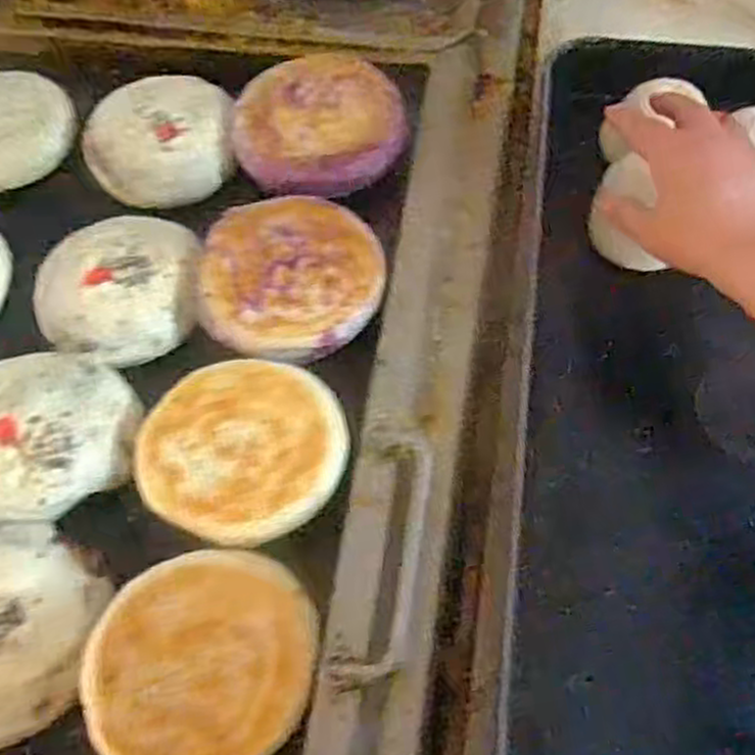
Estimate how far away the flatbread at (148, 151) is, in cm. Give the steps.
Endpoints: (80, 145), (232, 145)
True span ≈ 9.9 cm
Apparent span = 232 - 80 = 152 px
Focal length ≈ 790 px
Depth = focal length * true span / apparent span = 790 * 9.9 / 152 = 51.5 cm
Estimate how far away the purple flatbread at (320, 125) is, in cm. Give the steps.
Endpoints: (230, 125), (409, 125)
True span ≈ 11.7 cm
Apparent span = 409 - 230 = 179 px
Depth = focal length * true span / apparent span = 790 * 11.7 / 179 = 51.6 cm
